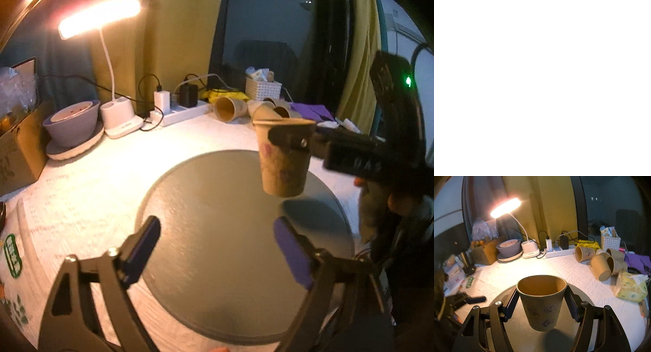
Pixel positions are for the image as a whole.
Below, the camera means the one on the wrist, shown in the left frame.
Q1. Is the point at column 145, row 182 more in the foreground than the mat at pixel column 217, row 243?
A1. No.

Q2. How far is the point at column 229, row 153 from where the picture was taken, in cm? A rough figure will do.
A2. Roughly 32 centimetres.

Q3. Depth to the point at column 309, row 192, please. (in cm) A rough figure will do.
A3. About 25 centimetres.

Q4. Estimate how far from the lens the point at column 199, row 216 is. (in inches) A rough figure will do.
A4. It's 8 inches away.

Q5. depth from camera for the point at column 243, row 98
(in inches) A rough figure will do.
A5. I'd say 19 inches.

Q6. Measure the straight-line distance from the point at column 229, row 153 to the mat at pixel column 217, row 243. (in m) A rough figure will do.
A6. That's roughly 0.19 metres.

